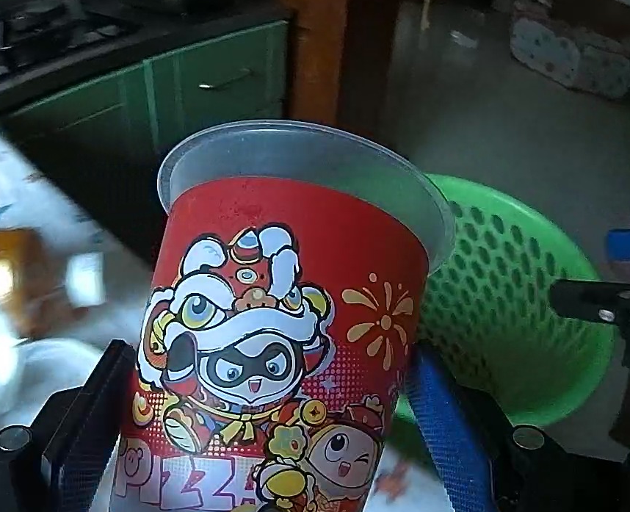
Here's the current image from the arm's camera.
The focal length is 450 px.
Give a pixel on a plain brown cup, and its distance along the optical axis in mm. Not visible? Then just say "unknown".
unknown
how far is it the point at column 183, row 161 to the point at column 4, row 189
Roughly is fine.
339 millimetres.
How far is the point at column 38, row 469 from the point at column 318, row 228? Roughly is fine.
74 millimetres.
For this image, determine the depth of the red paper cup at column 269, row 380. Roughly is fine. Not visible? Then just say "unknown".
84 millimetres.
